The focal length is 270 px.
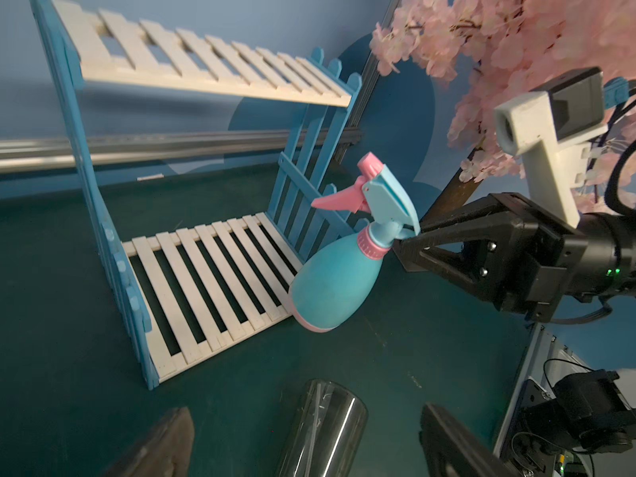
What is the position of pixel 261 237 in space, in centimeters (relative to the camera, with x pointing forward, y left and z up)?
(48.5, 10.4, 0.0)

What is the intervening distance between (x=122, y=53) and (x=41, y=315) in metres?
0.30

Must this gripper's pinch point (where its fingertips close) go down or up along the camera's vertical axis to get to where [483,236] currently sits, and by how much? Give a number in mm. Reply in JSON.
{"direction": "up", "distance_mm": 57}

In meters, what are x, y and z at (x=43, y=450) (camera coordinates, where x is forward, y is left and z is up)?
(0.224, 0.257, -0.184)

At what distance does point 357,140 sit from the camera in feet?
2.64

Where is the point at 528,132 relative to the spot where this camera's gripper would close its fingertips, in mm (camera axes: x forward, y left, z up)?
(92, -140, 120)

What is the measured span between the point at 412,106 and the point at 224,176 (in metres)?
0.49

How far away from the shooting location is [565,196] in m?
0.19

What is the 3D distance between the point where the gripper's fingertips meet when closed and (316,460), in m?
0.22

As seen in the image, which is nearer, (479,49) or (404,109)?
(479,49)

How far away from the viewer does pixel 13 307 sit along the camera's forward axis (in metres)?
0.29

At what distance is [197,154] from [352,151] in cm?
48.4

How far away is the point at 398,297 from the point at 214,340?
1.167ft

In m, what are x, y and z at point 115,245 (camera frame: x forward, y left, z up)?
(0.215, 0.169, -0.006)

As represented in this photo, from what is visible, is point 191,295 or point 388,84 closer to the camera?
point 191,295

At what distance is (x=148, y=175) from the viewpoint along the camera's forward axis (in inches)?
19.52

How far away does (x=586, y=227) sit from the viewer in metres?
0.20

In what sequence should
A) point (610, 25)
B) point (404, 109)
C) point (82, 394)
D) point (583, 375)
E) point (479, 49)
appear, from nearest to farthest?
point (82, 394) < point (610, 25) < point (583, 375) < point (479, 49) < point (404, 109)

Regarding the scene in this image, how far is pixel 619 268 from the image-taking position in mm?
189

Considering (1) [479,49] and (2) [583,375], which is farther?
(1) [479,49]

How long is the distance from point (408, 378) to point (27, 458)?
1.507 ft

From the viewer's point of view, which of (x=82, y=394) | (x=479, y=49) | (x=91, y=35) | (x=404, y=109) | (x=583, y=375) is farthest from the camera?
(x=404, y=109)

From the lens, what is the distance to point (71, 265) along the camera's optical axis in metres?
0.34

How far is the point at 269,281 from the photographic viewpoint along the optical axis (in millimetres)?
429

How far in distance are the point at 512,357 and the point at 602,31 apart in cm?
50.4

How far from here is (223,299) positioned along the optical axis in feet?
1.25

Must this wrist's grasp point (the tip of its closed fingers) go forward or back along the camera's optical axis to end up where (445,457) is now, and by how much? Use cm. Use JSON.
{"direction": "back", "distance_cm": 2.2}
